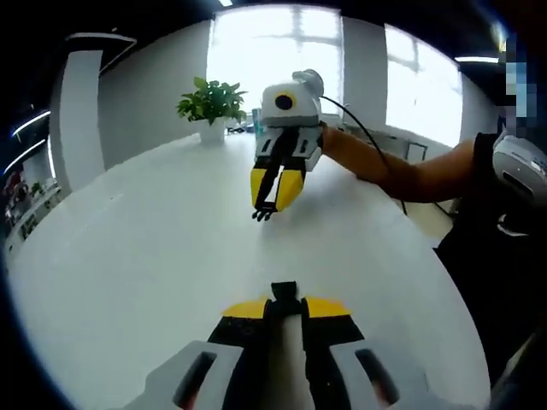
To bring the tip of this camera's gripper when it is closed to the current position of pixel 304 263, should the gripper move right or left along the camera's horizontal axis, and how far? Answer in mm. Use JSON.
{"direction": "right", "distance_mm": 23}

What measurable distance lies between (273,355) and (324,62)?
2.641m

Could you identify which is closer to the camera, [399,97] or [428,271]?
[428,271]

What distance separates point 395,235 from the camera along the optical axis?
0.197 m

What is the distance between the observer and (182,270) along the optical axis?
149mm

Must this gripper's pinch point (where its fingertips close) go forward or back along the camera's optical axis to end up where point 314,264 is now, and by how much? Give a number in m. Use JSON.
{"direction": "forward", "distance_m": 0.039}

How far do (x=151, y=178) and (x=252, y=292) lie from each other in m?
0.433

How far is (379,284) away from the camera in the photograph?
0.453 ft

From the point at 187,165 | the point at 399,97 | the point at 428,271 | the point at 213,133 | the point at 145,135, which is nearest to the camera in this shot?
the point at 428,271

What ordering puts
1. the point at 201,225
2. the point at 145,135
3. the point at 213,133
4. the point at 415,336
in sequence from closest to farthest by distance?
the point at 415,336, the point at 201,225, the point at 213,133, the point at 145,135

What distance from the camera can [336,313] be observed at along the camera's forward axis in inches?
3.12

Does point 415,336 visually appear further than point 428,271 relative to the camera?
No

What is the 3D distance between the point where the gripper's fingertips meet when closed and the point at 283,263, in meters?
0.040

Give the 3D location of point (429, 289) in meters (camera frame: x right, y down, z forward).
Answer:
(0.144, 0.072, 0.122)

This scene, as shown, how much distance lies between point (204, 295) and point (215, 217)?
121mm

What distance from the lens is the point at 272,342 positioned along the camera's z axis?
0.326 ft

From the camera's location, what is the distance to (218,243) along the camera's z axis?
186 millimetres

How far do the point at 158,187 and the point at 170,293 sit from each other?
0.961ft

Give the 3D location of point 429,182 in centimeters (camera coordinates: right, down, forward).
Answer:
(32.3, -7.4, 29.5)

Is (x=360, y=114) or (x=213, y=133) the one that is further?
(x=360, y=114)

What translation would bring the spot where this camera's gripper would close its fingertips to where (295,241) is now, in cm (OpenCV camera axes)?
(1.6, -2.4, 6.6)

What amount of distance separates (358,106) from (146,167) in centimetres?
236.9

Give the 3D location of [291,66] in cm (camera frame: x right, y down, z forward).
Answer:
(12.1, -188.7, 170.2)

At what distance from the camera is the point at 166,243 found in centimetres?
18.0

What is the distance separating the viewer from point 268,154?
8.64 inches

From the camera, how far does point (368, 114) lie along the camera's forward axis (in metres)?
1.923

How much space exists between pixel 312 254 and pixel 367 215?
0.116 m
